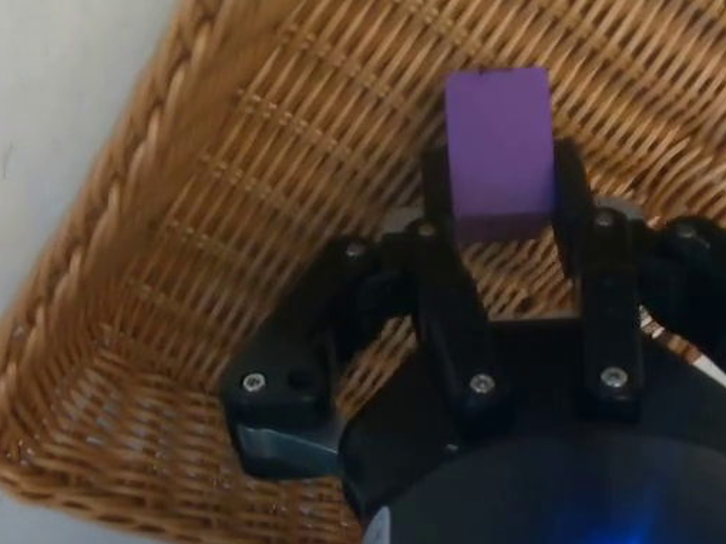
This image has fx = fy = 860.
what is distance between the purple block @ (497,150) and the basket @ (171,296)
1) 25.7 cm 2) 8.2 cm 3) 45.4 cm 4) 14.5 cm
4
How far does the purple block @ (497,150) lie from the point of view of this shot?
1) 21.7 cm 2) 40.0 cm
1
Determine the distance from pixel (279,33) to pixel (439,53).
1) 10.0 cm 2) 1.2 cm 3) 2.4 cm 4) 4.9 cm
4
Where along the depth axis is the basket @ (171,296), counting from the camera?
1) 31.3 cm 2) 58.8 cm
1
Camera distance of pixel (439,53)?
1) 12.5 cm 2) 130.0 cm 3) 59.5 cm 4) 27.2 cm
4
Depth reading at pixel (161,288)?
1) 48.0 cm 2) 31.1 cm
2
